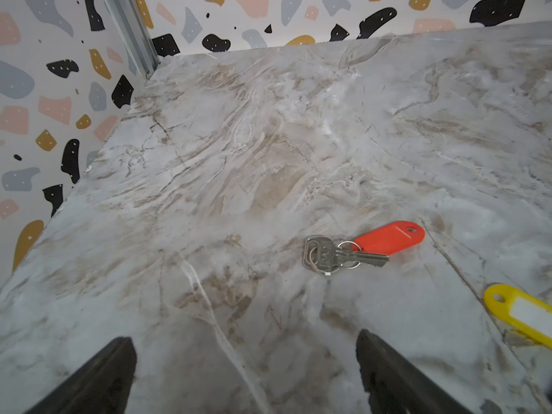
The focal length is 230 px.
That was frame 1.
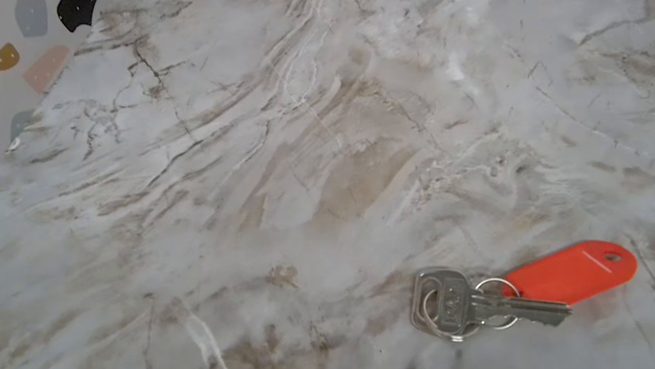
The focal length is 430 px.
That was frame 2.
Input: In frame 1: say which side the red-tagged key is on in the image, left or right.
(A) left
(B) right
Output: B
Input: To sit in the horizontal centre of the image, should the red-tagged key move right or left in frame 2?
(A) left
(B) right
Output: A
